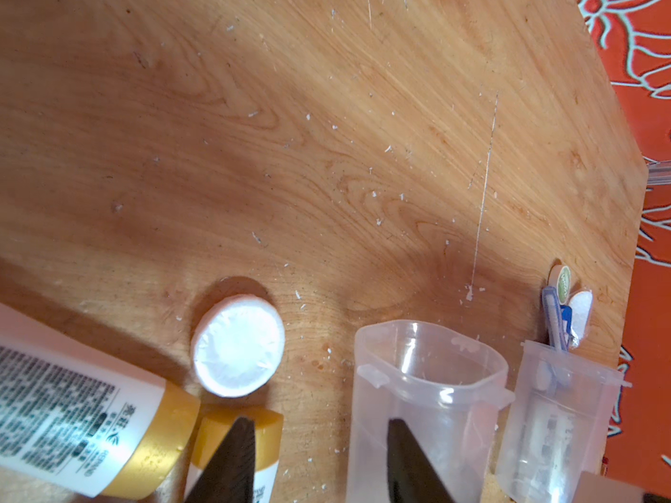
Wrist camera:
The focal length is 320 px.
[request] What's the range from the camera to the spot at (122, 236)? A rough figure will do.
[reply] Close to 5 in.
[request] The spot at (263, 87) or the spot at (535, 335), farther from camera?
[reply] My answer is the spot at (535, 335).
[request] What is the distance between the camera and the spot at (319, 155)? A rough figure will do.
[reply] Approximately 7 in.
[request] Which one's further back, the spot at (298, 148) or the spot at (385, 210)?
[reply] The farther one is the spot at (385, 210).
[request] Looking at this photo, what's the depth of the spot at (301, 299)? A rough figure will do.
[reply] Looks like 7 in.
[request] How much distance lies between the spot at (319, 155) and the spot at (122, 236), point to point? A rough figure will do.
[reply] Looks like 4 in.
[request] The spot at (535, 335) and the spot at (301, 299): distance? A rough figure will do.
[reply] approx 13 in
